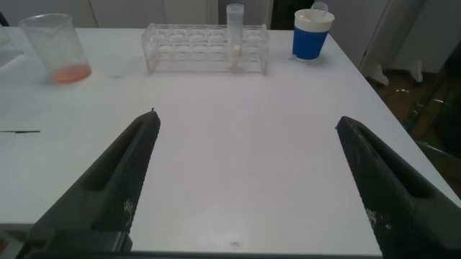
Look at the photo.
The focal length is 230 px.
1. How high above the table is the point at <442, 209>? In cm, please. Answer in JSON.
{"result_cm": 18.1}
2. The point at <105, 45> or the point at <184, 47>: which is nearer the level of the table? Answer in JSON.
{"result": "point at <105, 45>"}
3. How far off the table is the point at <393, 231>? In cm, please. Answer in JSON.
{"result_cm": 16.9}
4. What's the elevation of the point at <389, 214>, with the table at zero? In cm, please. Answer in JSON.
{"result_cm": 17.0}
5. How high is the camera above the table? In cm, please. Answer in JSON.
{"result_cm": 24.5}
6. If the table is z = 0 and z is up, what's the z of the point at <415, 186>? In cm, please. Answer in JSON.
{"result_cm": 17.9}
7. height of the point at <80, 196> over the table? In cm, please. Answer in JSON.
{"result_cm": 18.0}
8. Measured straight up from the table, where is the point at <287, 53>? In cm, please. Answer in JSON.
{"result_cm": 0.0}
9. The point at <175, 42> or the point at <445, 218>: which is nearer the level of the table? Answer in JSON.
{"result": "point at <175, 42>"}
